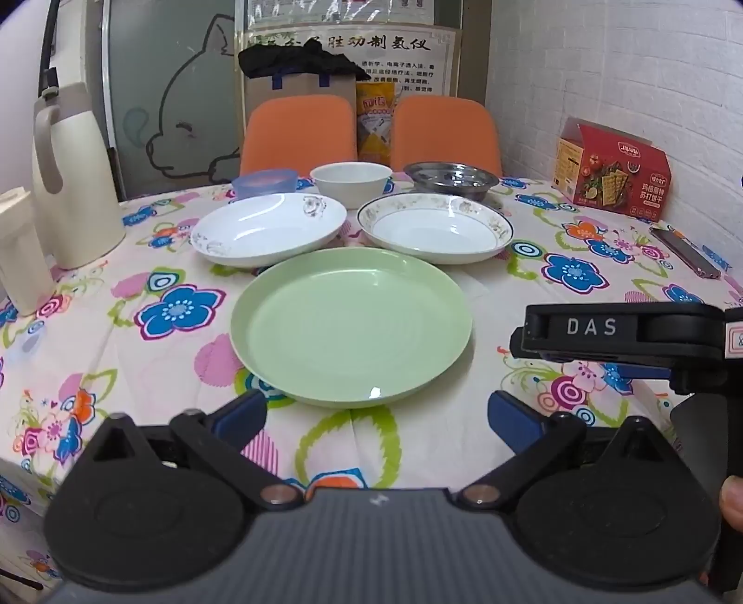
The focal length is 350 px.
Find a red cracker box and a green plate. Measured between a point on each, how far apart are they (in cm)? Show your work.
Red cracker box: at (613, 170), depth ≈ 51.0 cm
Green plate: at (351, 325), depth ≈ 27.1 cm
Offset across the image ≈ 53.6 cm
Depth offset = 51.0 − 27.1 = 23.9 cm
Total distance = √(offset across the image² + depth offset²) = √(53.6² + 23.9²) = 58.7 cm
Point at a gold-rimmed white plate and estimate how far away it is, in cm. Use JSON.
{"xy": [435, 226], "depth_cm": 43.1}
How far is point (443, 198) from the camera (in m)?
0.444
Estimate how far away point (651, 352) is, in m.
0.092
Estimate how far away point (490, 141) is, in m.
1.018
